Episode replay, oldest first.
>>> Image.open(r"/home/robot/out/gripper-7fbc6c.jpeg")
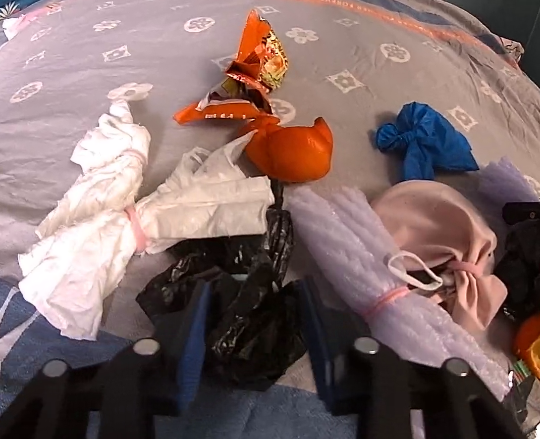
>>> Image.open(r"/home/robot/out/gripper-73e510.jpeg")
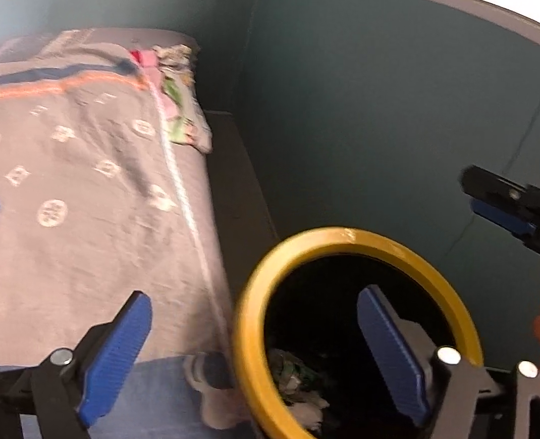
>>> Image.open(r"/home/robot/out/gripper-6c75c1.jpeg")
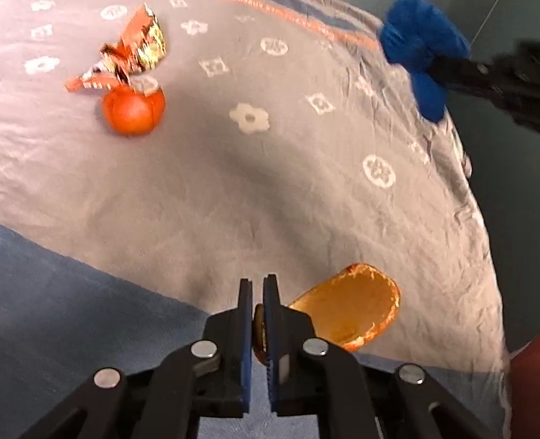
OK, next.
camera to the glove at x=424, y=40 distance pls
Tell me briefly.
Somewhere near 150 mm.
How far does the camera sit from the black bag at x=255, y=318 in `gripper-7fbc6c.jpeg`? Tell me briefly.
Looks like 116 mm.
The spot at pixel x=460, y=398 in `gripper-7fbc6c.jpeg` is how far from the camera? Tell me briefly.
Looks like 55 mm.
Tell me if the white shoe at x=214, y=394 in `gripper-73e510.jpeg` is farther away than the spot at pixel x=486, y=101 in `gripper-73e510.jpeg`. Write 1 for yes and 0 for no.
0
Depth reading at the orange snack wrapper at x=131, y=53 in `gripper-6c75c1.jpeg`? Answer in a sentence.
The depth is 288 mm.
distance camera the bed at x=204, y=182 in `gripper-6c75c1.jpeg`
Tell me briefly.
252 mm from the camera.
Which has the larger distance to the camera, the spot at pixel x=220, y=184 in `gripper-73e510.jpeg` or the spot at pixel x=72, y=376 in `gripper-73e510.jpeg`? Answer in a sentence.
It would be the spot at pixel x=220, y=184 in `gripper-73e510.jpeg`.
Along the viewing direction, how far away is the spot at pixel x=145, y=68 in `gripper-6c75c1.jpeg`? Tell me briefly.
Estimated at 322 mm.
